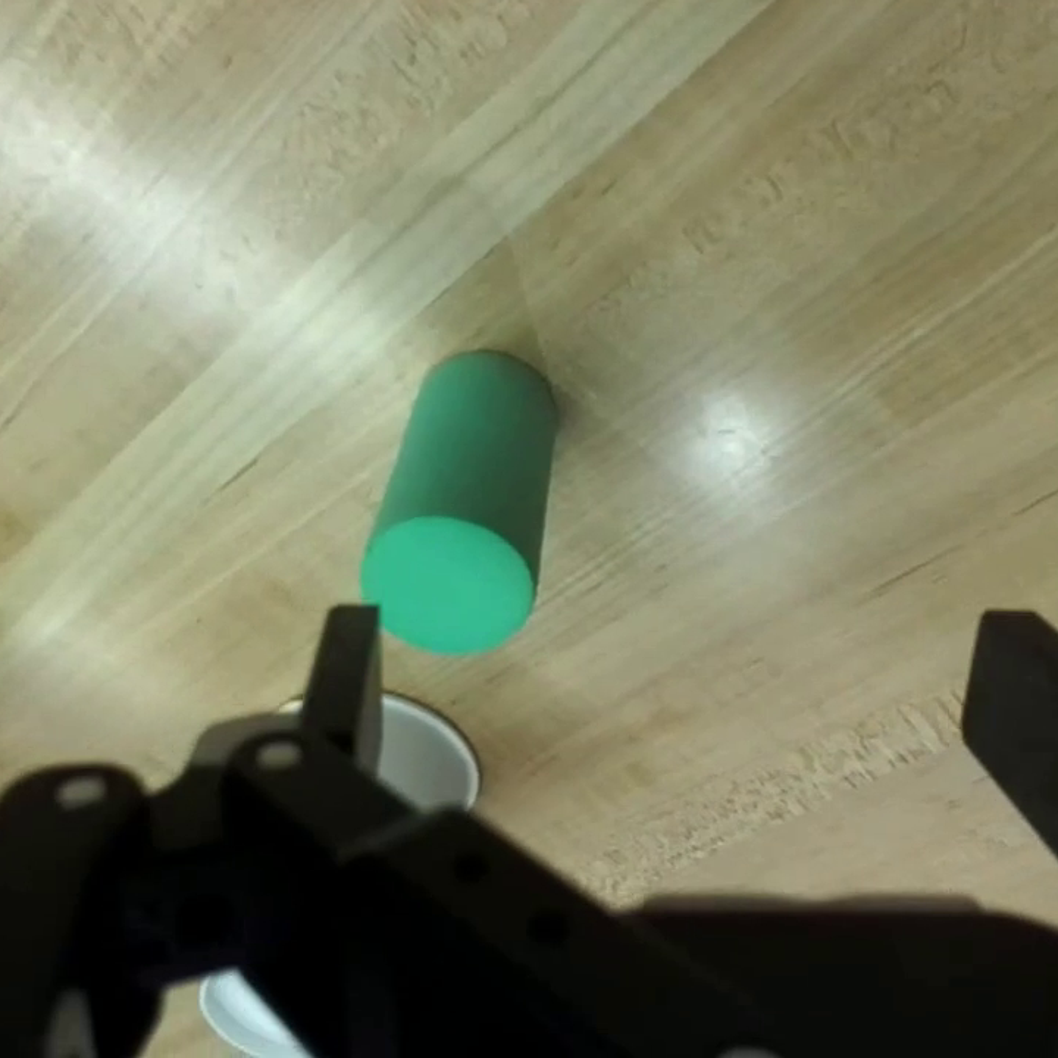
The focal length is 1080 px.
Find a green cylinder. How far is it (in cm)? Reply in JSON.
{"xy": [456, 541], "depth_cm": 21.4}
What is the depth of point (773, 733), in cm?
34.5
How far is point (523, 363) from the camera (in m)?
0.28
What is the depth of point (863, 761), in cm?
34.6
